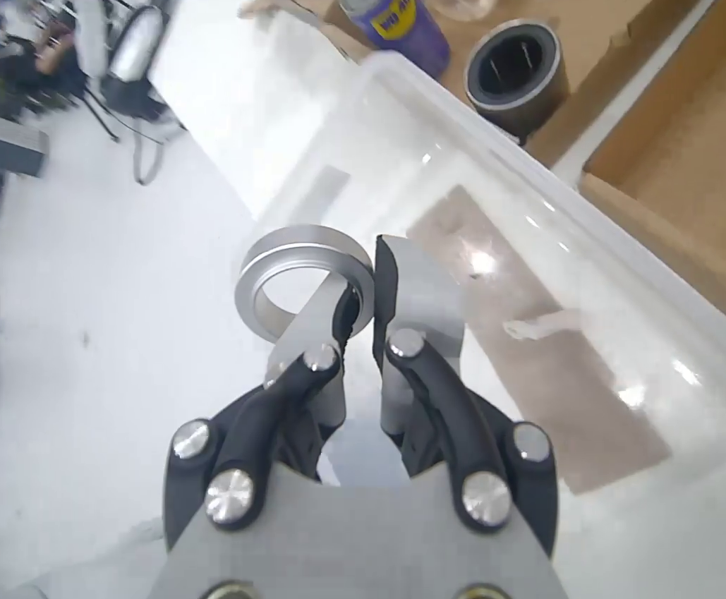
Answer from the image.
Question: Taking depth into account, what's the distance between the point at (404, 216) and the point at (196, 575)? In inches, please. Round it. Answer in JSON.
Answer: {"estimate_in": 10}

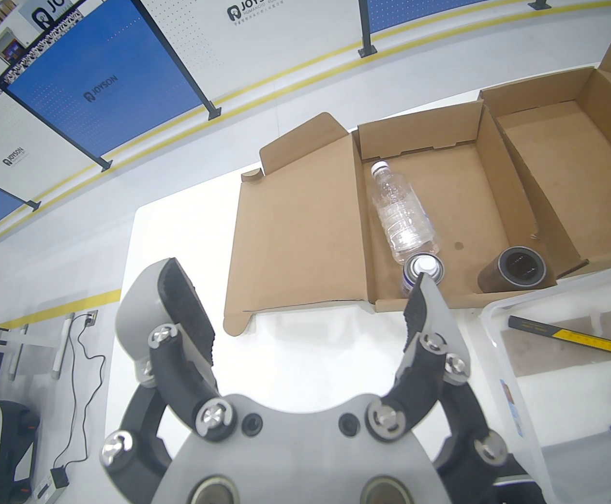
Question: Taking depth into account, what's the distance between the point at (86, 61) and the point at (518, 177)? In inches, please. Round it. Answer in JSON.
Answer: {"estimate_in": 114}

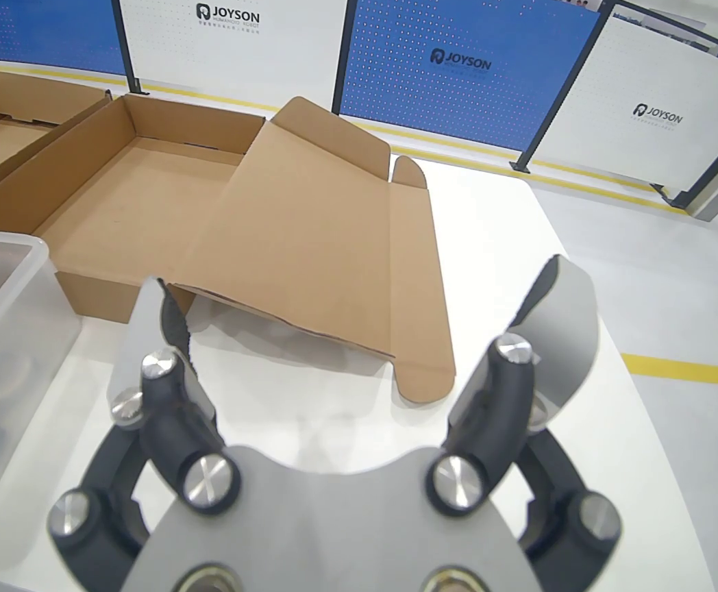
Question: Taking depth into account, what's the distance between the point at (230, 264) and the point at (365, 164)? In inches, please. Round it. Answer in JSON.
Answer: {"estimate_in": 12}

